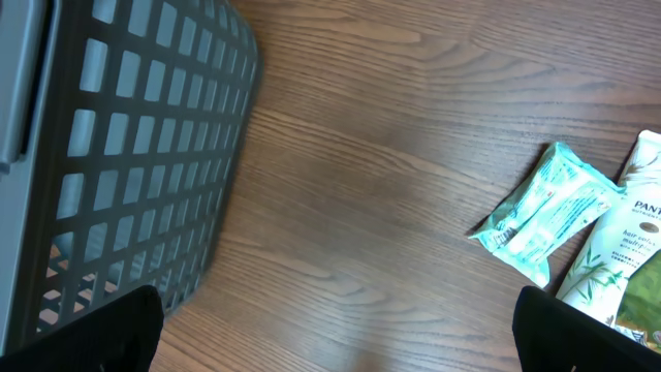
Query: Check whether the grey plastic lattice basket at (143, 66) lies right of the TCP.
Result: No.
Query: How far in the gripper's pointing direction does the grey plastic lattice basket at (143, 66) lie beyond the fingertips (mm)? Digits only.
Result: 140
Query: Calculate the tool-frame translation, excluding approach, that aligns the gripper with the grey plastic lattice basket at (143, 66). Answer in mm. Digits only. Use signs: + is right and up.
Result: [-113, 49]
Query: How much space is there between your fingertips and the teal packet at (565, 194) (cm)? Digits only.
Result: 30
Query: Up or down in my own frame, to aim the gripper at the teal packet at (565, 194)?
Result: down
